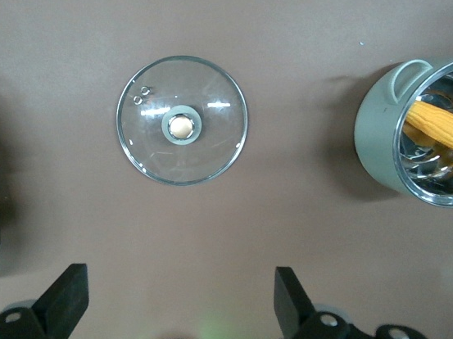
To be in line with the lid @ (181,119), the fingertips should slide 2.4 cm left.
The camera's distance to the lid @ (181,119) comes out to 53.2 cm.
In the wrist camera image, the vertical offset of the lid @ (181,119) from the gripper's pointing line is 10.3 cm up.
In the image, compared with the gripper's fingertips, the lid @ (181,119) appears higher.
